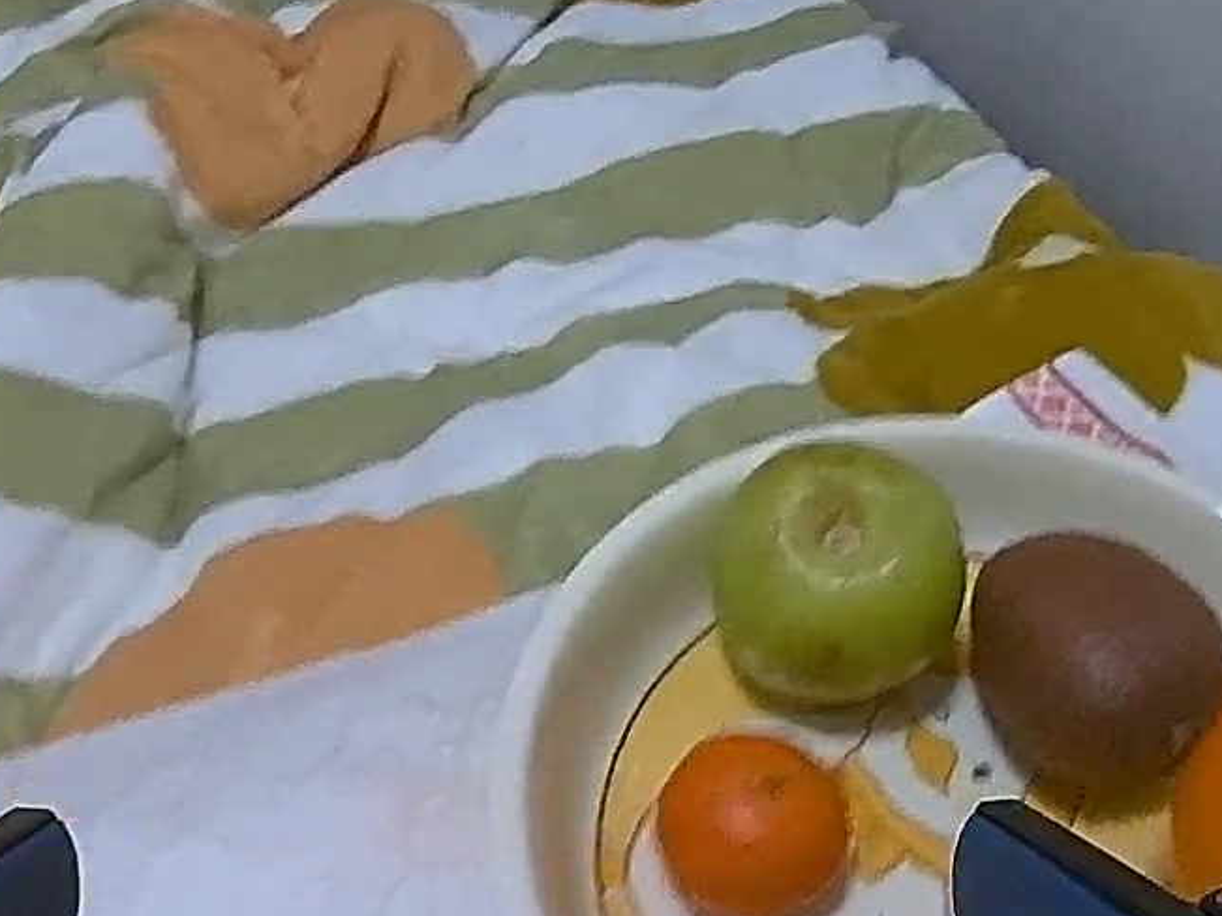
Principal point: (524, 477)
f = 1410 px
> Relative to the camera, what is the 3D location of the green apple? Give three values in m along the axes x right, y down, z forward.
0.062, 0.007, 0.267
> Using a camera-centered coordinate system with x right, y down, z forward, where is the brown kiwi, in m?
0.115, 0.031, 0.254
